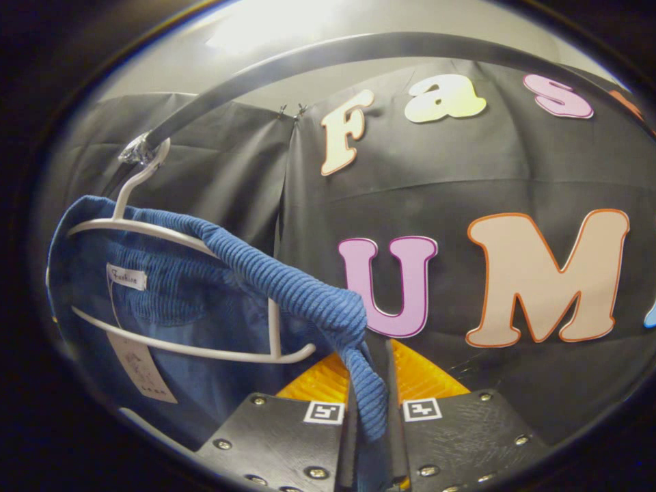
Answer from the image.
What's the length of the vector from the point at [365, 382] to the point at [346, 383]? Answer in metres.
0.009 m
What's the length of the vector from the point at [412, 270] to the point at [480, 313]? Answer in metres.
0.184 m
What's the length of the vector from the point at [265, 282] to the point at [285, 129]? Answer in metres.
1.100 m
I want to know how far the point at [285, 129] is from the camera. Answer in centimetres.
94.5 cm
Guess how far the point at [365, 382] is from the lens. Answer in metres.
0.078 m
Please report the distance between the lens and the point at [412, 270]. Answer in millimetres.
447 mm
